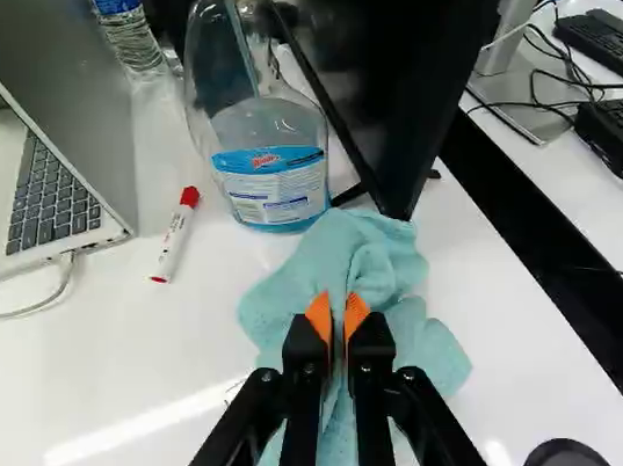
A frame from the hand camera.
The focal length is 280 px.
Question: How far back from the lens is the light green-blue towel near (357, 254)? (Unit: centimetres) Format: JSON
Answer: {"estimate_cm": 20.7}

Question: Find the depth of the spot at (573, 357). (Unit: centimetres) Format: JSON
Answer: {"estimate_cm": 23.0}

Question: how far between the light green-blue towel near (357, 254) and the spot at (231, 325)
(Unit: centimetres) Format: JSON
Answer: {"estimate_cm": 15.2}

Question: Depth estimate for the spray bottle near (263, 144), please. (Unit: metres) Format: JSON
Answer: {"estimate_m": 0.227}

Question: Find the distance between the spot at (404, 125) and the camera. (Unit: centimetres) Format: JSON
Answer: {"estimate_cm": 19.6}

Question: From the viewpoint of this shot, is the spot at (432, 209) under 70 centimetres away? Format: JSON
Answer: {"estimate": true}

